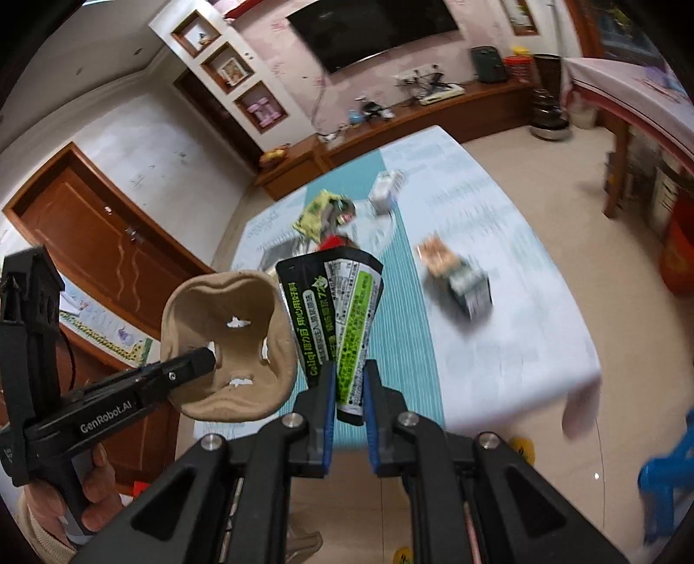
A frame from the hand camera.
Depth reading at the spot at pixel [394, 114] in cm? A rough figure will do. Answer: 152 centimetres
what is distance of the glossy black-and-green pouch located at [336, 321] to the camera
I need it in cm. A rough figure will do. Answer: 12 centimetres
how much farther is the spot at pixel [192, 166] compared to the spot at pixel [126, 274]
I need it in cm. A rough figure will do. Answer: 72 centimetres
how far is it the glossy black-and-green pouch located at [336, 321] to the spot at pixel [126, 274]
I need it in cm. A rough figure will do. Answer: 238 centimetres
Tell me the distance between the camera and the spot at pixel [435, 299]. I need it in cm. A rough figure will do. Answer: 33 centimetres
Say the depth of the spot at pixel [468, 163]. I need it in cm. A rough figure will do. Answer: 43 centimetres
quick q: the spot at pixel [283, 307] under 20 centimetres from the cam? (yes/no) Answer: yes
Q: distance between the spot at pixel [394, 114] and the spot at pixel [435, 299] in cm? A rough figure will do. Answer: 178 centimetres
